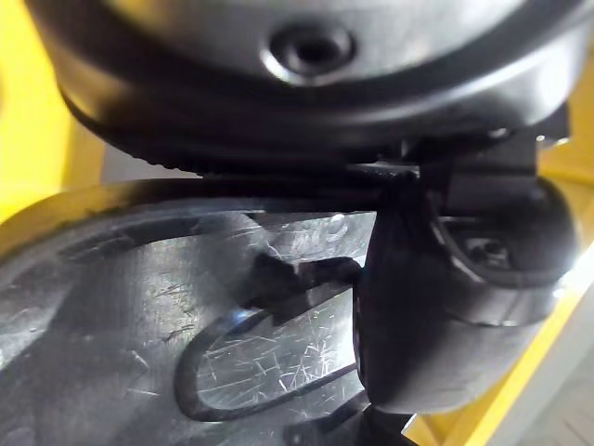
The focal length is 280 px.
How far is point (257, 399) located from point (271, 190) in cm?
8.2

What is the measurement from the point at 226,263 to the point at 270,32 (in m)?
0.056

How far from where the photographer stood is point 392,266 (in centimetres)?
6.7

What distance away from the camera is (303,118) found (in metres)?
0.048

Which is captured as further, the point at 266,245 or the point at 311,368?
the point at 311,368

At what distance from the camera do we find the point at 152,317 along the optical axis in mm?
75

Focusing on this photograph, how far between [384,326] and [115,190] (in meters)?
0.074

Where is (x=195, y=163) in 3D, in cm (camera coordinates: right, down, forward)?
(-2.6, -1.7, 6.3)

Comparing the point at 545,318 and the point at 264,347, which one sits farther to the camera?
the point at 264,347

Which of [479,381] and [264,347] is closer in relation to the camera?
[479,381]

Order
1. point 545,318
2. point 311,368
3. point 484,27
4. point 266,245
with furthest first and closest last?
point 311,368
point 266,245
point 545,318
point 484,27

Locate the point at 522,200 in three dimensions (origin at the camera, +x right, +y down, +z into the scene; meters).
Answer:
(0.041, -0.007, 0.053)

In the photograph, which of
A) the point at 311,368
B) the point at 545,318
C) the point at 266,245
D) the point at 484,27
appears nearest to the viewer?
the point at 484,27

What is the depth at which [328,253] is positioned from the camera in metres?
0.095

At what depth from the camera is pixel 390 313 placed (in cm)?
7.1

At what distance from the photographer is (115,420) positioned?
82 mm

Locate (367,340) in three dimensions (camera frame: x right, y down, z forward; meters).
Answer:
(0.018, 0.031, 0.085)

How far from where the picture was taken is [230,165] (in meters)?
0.062

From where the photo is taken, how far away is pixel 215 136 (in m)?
0.053

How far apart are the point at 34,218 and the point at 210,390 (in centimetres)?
7.0

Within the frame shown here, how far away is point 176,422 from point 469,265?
0.331ft

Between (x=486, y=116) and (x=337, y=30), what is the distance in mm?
28

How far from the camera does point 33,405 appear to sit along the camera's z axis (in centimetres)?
6.6
